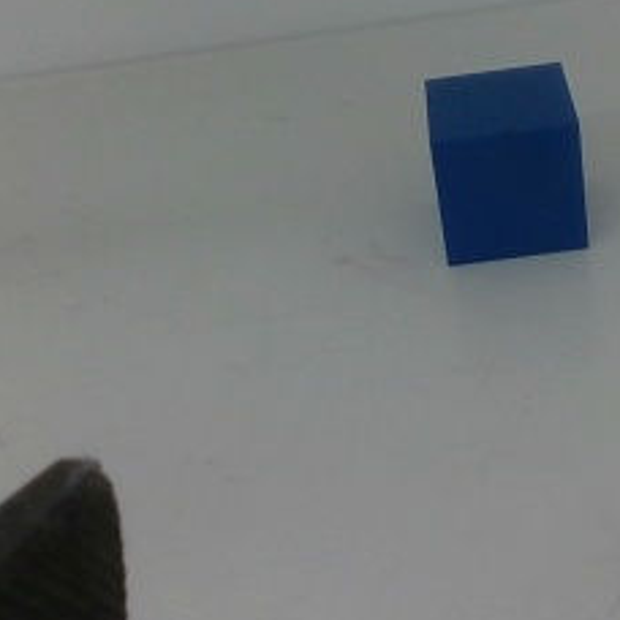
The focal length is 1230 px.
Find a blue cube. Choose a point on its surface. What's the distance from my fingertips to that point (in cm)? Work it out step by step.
Where the fingertips would meet: at (498, 539), depth ≈ 11.9 cm
Blue cube: at (507, 164), depth ≈ 41.3 cm
Forward = object depth − fingertip depth = 41.3 − 11.9 = 29.4 cm
Right of the fingertips ≈ 1.9 cm
Down from the fingertips ≈ -4.8 cm
Distance = √(forward² + right² + down²) = √(29.4² + 1.9² + (-4.8)²) = 29.8 cm
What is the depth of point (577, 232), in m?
0.432
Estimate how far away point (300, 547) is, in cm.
33.0
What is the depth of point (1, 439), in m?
0.384
